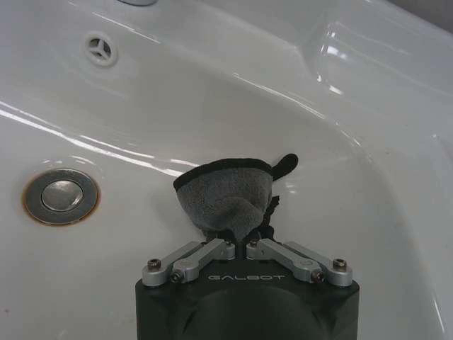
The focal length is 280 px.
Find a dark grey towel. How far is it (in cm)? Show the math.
Pixel: (225, 195)
Edges: (234, 158), (240, 241)
Span in the image = √((240 − 234)² + (241 − 158)²) = 83 px
Actual span ≈ 6.1 cm
Depth = focal length × actual span ÷ span in the image = 280 × 6.1 ÷ 83 = 20.6 cm
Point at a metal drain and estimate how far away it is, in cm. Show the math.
Pixel: (60, 195)
Edges: (60, 168), (60, 224)
Span in the image = 224 − 168 = 56 px
Actual span ≈ 5.1 cm
Depth = focal length × actual span ÷ span in the image = 280 × 5.1 ÷ 56 = 25.5 cm
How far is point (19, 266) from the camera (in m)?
0.207
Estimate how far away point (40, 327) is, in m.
0.189
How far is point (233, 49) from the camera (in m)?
0.244
